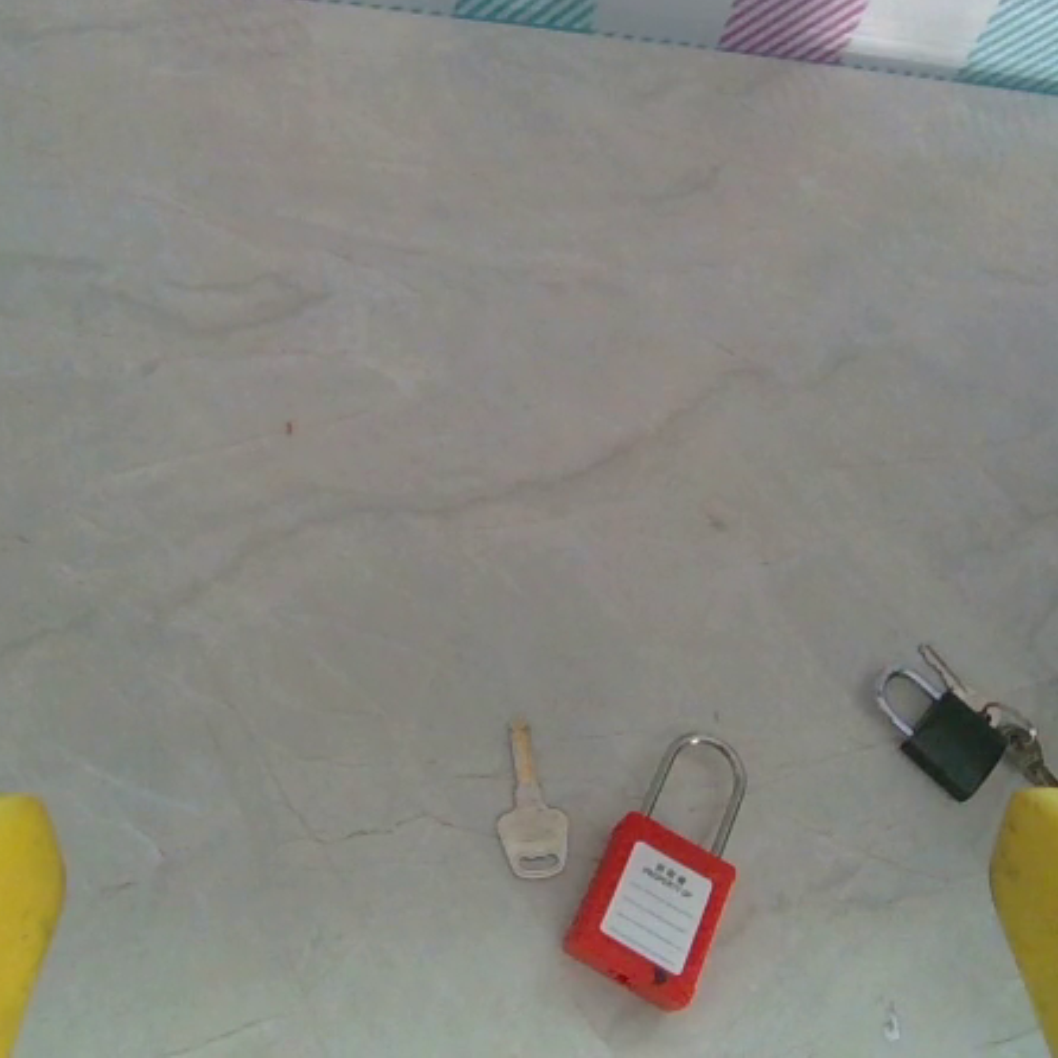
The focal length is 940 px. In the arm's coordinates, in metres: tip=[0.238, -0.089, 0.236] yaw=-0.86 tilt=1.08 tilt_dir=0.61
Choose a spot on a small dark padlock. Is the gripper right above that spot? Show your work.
Small dark padlock: at (954, 748)
Going straight down, the gripper lands at: (374, 1045)
Gap right in the image ≈ 0.202 m
Gap up in the image ≈ 0.095 m
Image right, in the arm's axes = (cos(yaw), sin(yaw)) = (cos(-0.86), sin(-0.86)) = (0.652, -0.758)
Image up, in the arm's axes = (-sin(yaw), cos(yaw)) = (0.758, 0.652)
Move = gap right * image right + gap up * image up = 0.202 * (0.652, -0.758) + 0.095 * (0.758, 0.652) = (0.204, -0.091) m
Target = tip + move = (0.238, -0.089) + (0.204, -0.091) = (0.442, -0.180) m
Length of the move = sqrt(0.204^2 + (-0.091)^2) = 0.223 m
Lined up (within 0.02 m)? 0.223 >= 0.02, so no
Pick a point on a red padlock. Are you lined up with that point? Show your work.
Red padlock: at (651, 914)
Going straight down, the gripper lands at: (374, 1045)
Gap right in the image ≈ 0.080 m
Gap up in the image ≈ 0.034 m
Image right, in the arm's axes = (cos(yaw), sin(yaw)) = (cos(-0.86), sin(-0.86)) = (0.652, -0.758)
Image up, in the arm's axes = (-sin(yaw), cos(yaw)) = (0.758, 0.652)
Move = gap right * image right + gap up * image up = 0.080 * (0.652, -0.758) + 0.034 * (0.758, 0.652) = (0.078, -0.038) m
Target = tip + move = (0.238, -0.089) + (0.078, -0.038) = (0.316, -0.127) m
Length of the move = sqrt(0.078^2 + (-0.038)^2) = 0.087 m
Lined up (within 0.02 m)? 0.087 >= 0.02, so no
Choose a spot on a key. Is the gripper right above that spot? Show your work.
Key: at (534, 831)
Going straight down, the gripper lands at: (374, 1045)
Gap right in the image ≈ 0.048 m
Gap up in the image ≈ 0.063 m
Image right, in the arm's axes = (cos(yaw), sin(yaw)) = (cos(-0.86), sin(-0.86)) = (0.652, -0.758)
Image up, in the arm's axes = (-sin(yaw), cos(yaw)) = (0.758, 0.652)
Move = gap right * image right + gap up * image up = 0.048 * (0.652, -0.758) + 0.063 * (0.758, 0.652) = (0.079, 0.005) m
Target = tip + move = (0.238, -0.089) + (0.079, 0.005) = (0.317, -0.084) m
Length of the move = sqrt(0.079^2 + 0.005^2) = 0.079 m
Lined up (within 0.02 m)? 0.079 >= 0.02, so no
